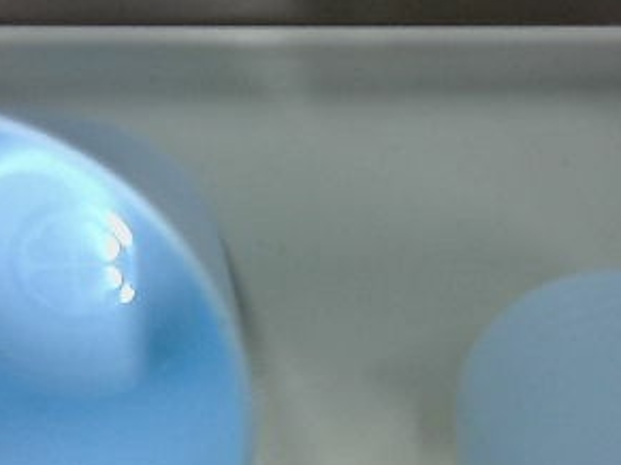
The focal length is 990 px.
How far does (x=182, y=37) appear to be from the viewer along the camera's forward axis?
19.2 cm

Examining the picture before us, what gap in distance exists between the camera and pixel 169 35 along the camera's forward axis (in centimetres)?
19.2

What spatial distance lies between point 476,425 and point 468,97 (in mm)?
67

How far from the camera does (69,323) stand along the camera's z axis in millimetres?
199

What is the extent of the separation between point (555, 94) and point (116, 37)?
86mm

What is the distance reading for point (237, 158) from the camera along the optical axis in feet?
0.65

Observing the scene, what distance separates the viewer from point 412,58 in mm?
193

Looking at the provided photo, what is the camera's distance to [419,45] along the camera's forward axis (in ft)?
0.63

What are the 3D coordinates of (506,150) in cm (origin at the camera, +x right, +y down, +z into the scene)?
(3.9, -1.7, 19.7)

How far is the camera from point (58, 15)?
0.19 metres

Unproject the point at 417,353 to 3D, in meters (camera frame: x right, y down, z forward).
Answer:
(0.022, 0.025, 0.206)

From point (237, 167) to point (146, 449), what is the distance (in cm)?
5.8

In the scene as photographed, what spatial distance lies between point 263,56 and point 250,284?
46 millimetres

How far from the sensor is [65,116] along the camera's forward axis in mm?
195

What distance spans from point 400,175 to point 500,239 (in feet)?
0.08

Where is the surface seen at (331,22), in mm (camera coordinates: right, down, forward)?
(4, -41, 194)

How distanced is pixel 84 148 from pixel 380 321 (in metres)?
0.07

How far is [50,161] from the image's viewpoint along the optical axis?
0.19 m

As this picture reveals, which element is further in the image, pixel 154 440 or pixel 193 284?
pixel 193 284
